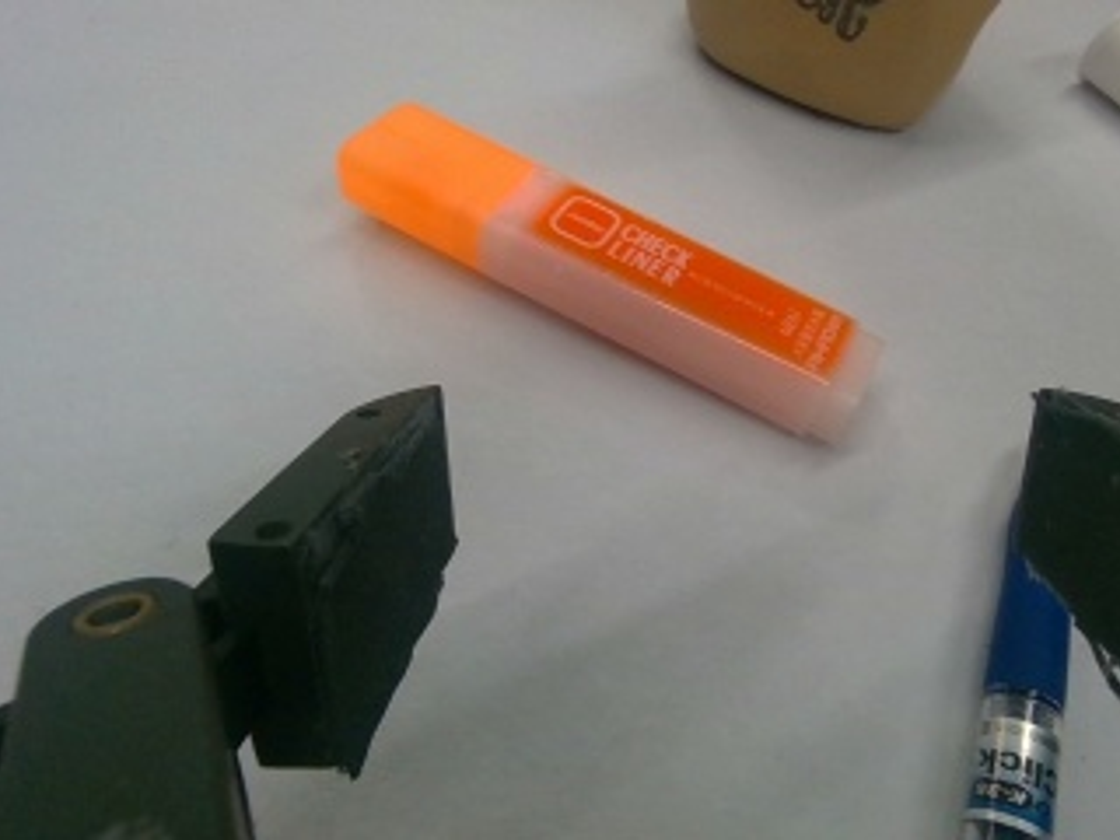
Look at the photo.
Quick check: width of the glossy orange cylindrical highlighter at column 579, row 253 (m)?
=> That'd be about 0.025 m.
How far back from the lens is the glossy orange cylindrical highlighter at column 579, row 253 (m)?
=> I'd estimate 0.146 m.
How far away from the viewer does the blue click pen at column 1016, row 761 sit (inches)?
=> Roughly 4.4 in.
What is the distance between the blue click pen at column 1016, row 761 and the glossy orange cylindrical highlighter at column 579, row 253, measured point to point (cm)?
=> About 11.2 cm.
